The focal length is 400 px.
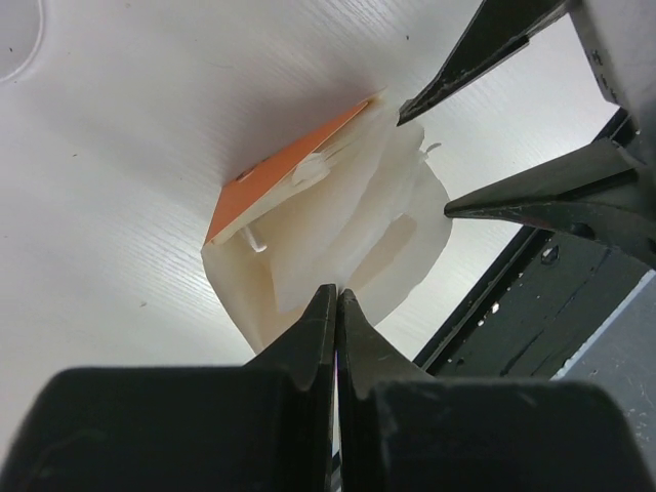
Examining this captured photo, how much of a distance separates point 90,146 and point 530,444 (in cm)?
27.7

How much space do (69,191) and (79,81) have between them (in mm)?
66

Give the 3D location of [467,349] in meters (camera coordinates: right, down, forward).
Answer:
(0.123, 0.094, 0.366)

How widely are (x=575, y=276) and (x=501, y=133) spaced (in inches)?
6.21

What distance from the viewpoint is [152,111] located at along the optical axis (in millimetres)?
242

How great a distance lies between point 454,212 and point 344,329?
0.377 feet

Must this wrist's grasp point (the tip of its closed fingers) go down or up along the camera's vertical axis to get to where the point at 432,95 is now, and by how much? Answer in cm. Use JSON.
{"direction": "up", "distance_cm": 8.1}

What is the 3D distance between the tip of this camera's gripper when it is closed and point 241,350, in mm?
191

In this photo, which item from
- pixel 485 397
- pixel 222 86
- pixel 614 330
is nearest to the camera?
pixel 485 397

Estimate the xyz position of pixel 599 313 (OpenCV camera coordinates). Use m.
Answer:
(0.255, 0.064, 0.380)

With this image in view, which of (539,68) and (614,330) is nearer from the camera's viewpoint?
(539,68)

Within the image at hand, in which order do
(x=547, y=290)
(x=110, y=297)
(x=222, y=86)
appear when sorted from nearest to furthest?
1. (x=222, y=86)
2. (x=110, y=297)
3. (x=547, y=290)

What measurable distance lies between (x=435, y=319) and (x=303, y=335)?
272 mm

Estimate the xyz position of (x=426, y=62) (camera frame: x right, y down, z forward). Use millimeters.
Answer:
(63, -124, 268)

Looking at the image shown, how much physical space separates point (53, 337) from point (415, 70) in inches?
12.22

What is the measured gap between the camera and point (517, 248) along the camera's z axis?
1.124ft

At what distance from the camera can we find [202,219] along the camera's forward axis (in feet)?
0.891

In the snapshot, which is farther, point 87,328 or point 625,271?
point 625,271

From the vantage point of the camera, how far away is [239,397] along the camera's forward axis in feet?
0.105

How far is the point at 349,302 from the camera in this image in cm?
12.4

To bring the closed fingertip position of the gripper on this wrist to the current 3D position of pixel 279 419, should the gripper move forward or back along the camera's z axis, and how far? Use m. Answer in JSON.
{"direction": "back", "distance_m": 0.113}

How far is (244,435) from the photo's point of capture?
0.030m

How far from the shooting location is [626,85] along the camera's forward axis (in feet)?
0.409

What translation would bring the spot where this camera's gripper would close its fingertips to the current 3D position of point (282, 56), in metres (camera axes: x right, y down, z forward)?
(-0.032, -0.137, 0.098)

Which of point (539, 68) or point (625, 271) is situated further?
point (625, 271)

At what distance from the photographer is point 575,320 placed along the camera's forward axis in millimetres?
377

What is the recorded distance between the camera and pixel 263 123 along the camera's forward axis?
0.848ft
